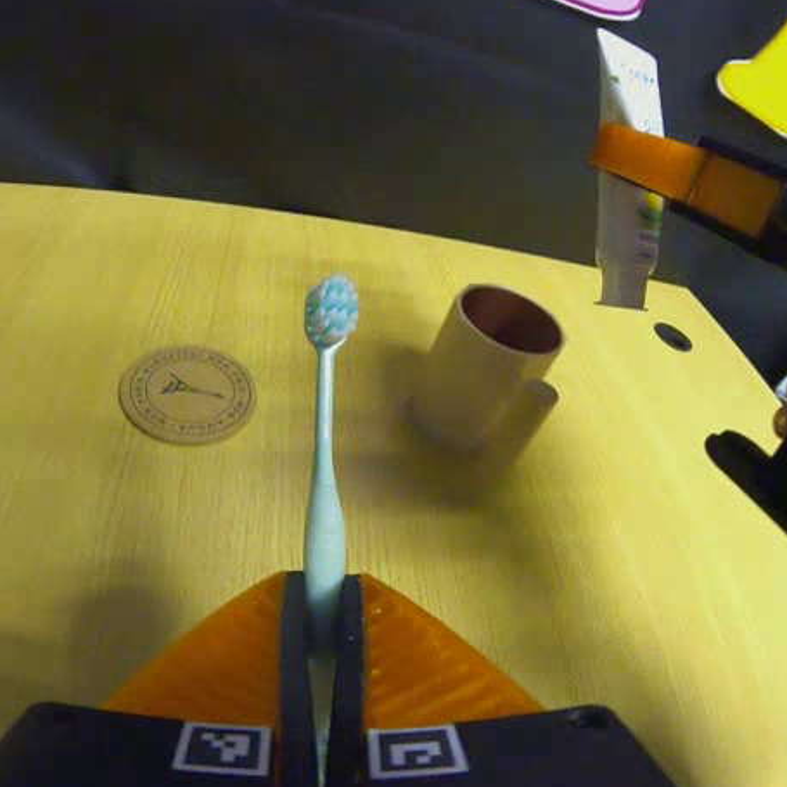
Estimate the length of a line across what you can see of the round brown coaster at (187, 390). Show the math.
Real span ≈ 9.2 cm
Edges: (118, 395), (253, 395)
Apparent span = 253 - 118 = 135 px
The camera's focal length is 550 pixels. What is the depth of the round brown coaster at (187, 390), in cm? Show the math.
Depth = focal length × real span / apparent span = 550 × 9.2 / 135 = 37.5 cm
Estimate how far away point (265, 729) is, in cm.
6.5
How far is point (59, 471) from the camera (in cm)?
28.7
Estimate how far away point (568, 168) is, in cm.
51.1
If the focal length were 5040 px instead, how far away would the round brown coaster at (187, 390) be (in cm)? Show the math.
Depth = focal length × real span / apparent span = 5040 × 9.2 / 135 = 343.5 cm
